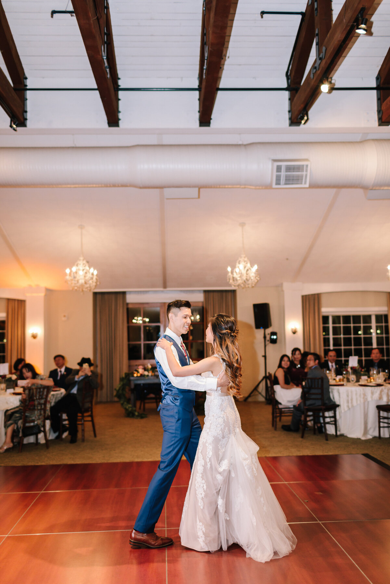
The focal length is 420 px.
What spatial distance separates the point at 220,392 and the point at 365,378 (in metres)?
4.91

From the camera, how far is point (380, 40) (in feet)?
15.3

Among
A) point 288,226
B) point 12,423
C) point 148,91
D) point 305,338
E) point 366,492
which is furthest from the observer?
point 305,338

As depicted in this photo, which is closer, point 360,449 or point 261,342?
point 360,449

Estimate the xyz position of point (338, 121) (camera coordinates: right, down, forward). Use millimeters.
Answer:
(1707, -2036, 5051)

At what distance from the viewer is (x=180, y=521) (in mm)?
3508

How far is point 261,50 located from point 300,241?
451 centimetres

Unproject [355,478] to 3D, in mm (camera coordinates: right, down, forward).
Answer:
(1683, 1955, 4445)

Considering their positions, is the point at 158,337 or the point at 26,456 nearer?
the point at 26,456

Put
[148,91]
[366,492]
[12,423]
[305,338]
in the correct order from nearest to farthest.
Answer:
[366,492], [148,91], [12,423], [305,338]

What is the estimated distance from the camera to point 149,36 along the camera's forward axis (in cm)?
447

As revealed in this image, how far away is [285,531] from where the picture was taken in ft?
9.73

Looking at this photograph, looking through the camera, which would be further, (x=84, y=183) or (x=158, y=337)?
(x=158, y=337)

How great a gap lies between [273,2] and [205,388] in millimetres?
3766

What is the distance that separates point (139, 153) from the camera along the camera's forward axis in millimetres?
4961

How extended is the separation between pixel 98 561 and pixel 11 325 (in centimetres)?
853

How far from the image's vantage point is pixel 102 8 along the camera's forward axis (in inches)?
149

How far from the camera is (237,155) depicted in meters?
5.04

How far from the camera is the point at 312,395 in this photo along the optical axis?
6.60m

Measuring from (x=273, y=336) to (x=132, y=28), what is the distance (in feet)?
25.3

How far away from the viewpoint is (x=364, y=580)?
2.60m

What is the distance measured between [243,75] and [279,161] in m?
1.06

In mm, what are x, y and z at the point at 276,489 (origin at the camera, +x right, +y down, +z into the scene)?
(799, 1933, 4148)
